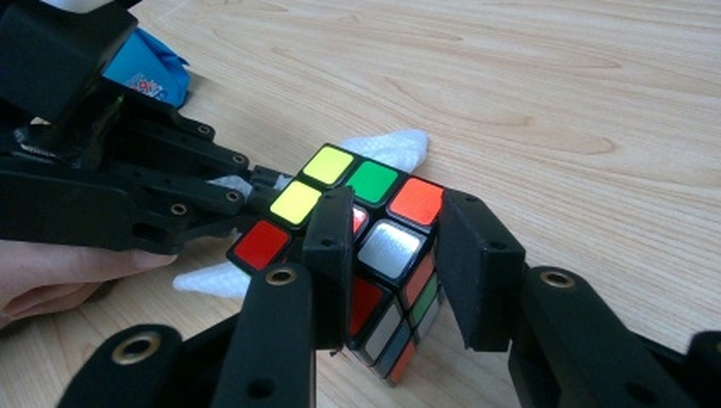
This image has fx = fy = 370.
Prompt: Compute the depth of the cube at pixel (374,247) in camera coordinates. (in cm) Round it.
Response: 9 cm

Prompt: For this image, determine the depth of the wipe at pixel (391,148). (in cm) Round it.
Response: 19 cm

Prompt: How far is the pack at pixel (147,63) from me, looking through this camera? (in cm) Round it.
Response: 25 cm

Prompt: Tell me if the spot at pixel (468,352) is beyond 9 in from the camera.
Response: no

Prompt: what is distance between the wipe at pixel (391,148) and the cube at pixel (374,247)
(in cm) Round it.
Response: 11 cm

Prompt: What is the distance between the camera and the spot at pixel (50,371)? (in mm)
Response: 171 mm

